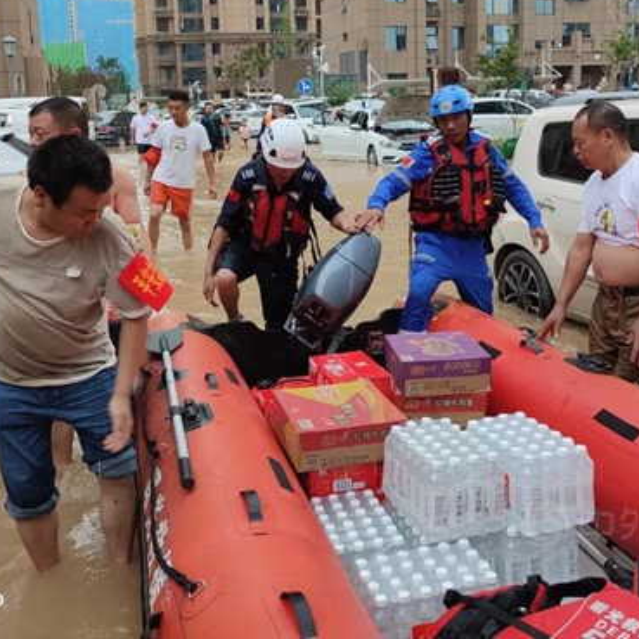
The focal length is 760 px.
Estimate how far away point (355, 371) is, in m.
3.475
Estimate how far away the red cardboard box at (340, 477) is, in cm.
283.2
